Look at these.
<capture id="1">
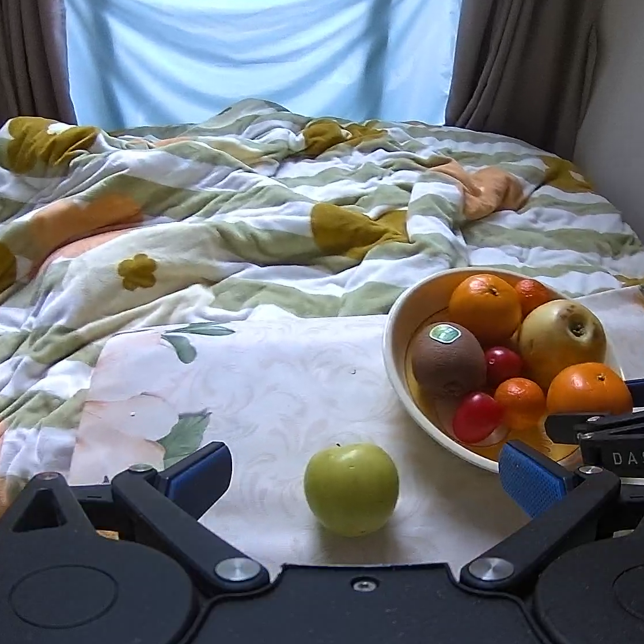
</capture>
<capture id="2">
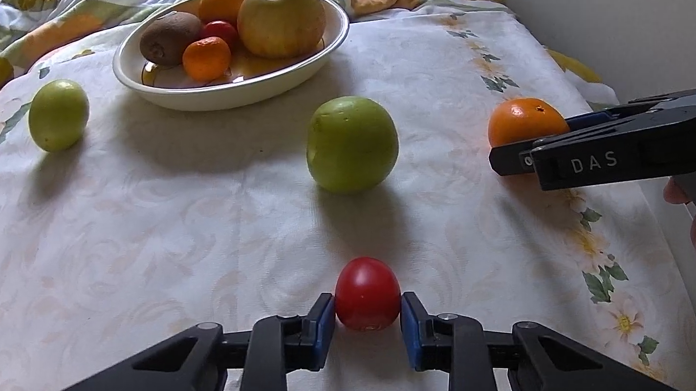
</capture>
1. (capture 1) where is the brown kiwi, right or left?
right
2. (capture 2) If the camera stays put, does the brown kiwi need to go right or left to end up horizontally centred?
right
